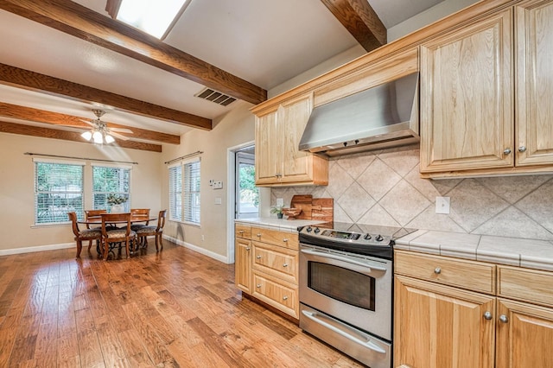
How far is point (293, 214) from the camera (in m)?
2.852
